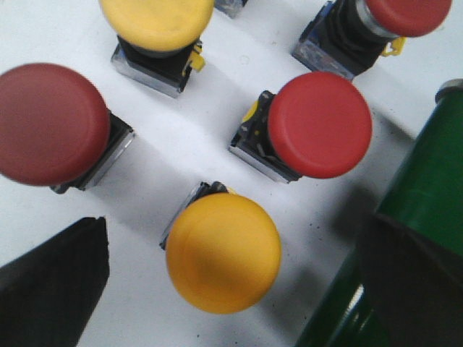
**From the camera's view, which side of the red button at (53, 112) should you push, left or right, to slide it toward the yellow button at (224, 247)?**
Left.

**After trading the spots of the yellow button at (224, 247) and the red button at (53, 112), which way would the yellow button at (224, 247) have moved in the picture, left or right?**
Left.

